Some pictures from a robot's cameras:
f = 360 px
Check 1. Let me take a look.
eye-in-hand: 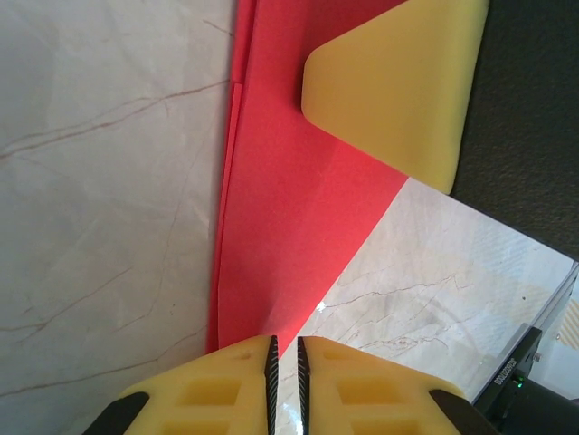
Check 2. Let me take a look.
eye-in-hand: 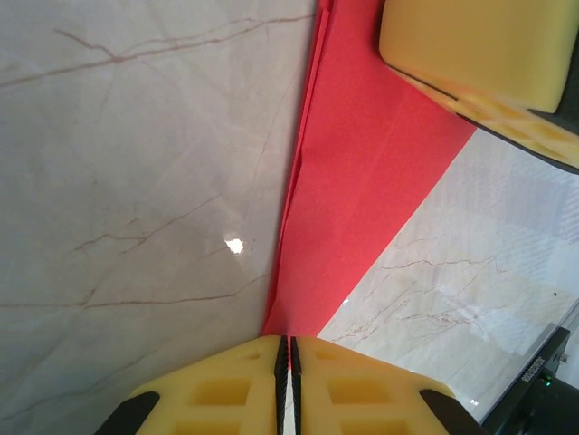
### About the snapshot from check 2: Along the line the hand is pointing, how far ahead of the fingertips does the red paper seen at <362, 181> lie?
About 0.022 m along the axis.

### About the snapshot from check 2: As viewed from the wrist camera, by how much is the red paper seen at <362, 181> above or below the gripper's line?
Looks like 0.040 m up.

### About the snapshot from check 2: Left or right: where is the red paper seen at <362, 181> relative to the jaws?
Should be right.

